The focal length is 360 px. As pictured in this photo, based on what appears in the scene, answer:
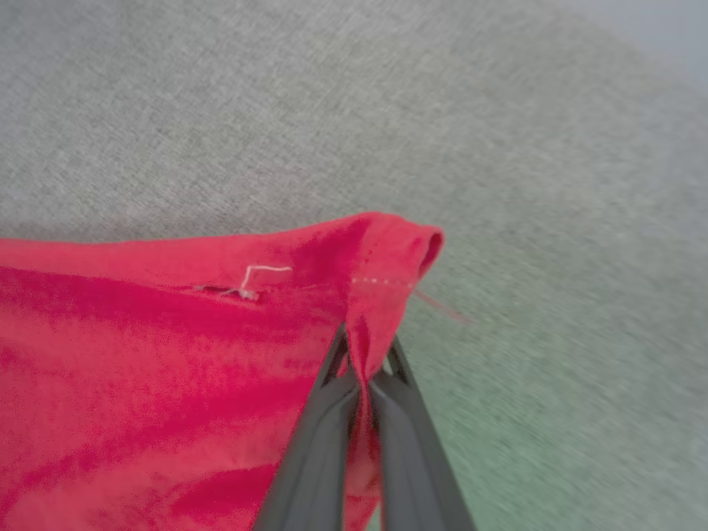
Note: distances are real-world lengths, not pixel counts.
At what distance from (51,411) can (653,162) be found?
0.845 feet

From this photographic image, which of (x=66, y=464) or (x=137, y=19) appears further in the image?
(x=137, y=19)

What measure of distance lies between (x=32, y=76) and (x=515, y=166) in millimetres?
217

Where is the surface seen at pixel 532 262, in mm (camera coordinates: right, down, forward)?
(71, -1, 147)

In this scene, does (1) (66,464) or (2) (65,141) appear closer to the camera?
(1) (66,464)

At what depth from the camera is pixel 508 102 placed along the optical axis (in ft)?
0.509

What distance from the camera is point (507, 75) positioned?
0.157m

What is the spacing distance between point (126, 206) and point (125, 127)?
3.5 centimetres

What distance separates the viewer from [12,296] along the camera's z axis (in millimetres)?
140

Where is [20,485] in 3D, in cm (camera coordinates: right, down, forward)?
(-12.0, 7.9, 12.7)

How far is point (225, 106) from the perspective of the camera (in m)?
0.156

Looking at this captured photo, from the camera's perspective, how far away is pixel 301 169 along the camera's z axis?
15.1 centimetres

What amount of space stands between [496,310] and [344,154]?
0.288 ft

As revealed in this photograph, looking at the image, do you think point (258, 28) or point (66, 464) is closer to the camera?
point (66, 464)

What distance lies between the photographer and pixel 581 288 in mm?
146

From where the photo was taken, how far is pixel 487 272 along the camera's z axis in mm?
146

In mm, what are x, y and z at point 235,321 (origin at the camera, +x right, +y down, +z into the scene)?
(-43, 21, 134)

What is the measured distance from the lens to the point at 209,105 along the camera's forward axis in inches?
6.14

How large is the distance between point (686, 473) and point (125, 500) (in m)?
0.209

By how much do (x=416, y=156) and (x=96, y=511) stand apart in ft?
0.575

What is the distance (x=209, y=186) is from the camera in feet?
0.495
